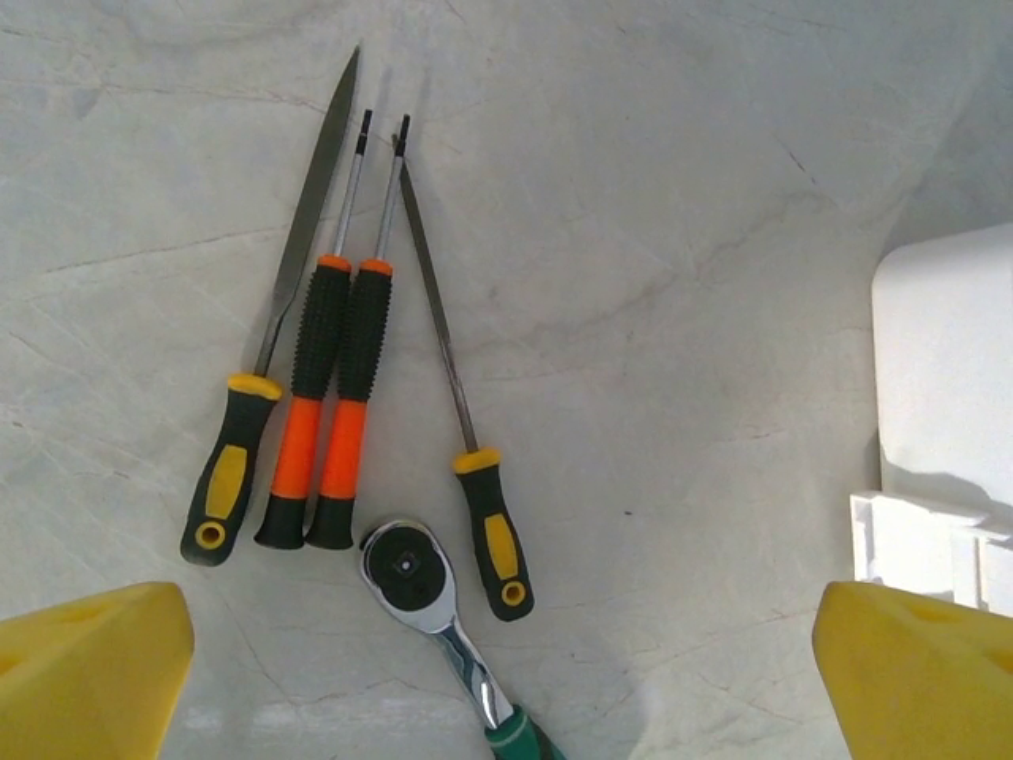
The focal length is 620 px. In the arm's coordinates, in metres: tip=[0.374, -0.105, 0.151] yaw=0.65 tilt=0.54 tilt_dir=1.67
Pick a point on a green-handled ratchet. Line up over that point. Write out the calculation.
Green-handled ratchet: pixel (417, 572)
Spot straight below the gripper: (388, 483)
Gap right in the picture ≈ 0.007 m
Gap up in the picture ≈ -0.027 m
Picture right, in the arm's axes = (cos(yaw), sin(yaw)) = (cos(0.65), sin(0.65)) = (0.796, 0.605)
Picture up, in the arm's axes = (-sin(yaw), cos(yaw)) = (-0.605, 0.796)
Move = gap right × picture right + gap up × picture up = 0.007 × (0.796, 0.605) + (-0.027) × (-0.605, 0.796) = (0.022, -0.017) m
New position = tip + move = (0.374, -0.105) + (0.022, -0.017) = (0.396, -0.122) m
Length of the move = √(0.022² + (-0.017)²) = 0.028 m
Already lined up (within 0.02 m)? 0.028 ≥ 0.02, so no
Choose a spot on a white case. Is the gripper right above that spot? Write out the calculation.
White case: pixel (944, 398)
Spot straight below the gripper: (388, 483)
Gap right in the picture ≈ 0.206 m
Gap up in the picture ≈ 0.028 m
Picture right, in the arm's axes = (cos(yaw), sin(yaw)) = (cos(0.65), sin(0.65)) = (0.796, 0.605)
Picture up, in the arm's axes = (-sin(yaw), cos(yaw)) = (-0.605, 0.796)
Move = gap right × picture right + gap up × picture up = 0.206 × (0.796, 0.605) + 0.028 × (-0.605, 0.796) = (0.147, 0.147) m
New position = tip + move = (0.374, -0.105) + (0.147, 0.147) = (0.521, 0.042) m
Length of the move = √(0.147² + 0.147²) = 0.208 m
Lined up (within 0.02 m)? 0.208 ≥ 0.02, so no
